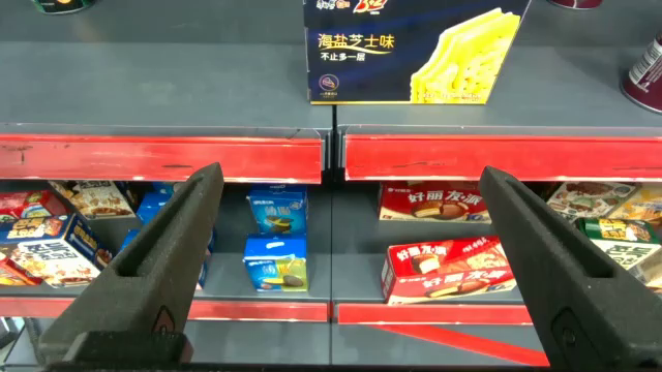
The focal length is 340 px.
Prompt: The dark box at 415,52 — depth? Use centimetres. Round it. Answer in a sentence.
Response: Its depth is about 25 cm.

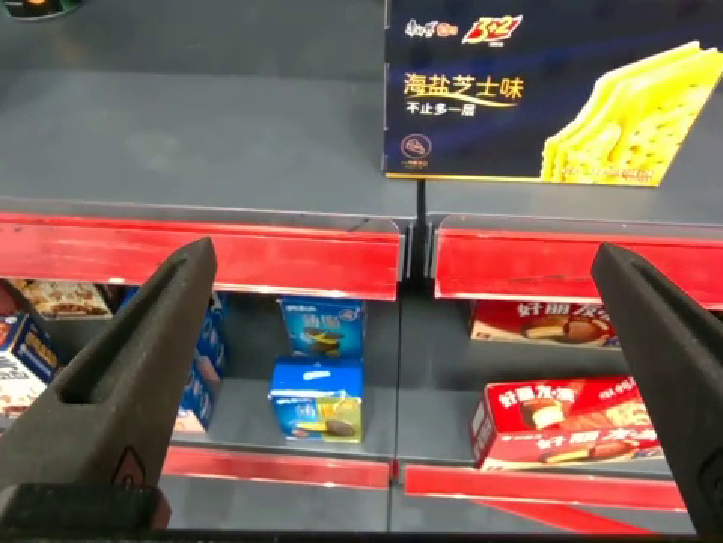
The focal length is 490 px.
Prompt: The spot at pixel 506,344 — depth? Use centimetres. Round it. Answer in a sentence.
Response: Its depth is about 64 cm.

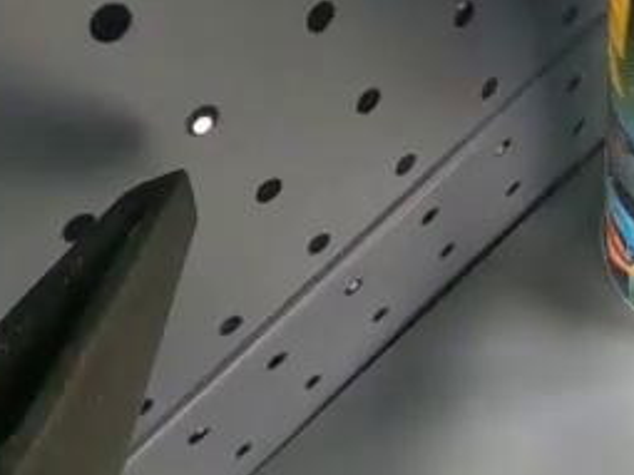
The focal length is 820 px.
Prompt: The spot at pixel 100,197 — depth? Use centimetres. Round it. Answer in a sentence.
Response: Its depth is about 14 cm.

